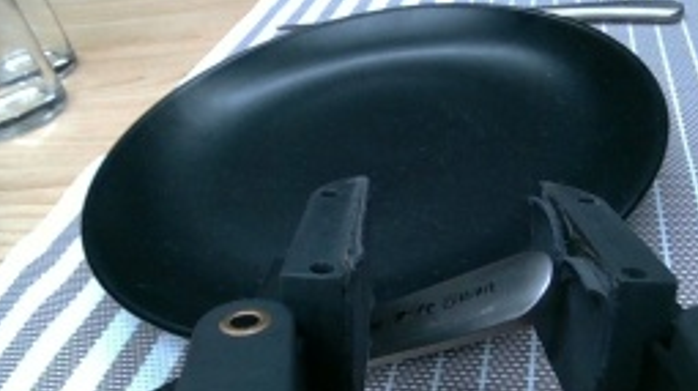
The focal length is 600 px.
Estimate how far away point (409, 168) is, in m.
0.234
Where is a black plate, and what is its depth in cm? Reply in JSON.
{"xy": [463, 102], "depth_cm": 25.6}
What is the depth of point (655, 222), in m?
0.197
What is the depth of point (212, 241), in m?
0.213
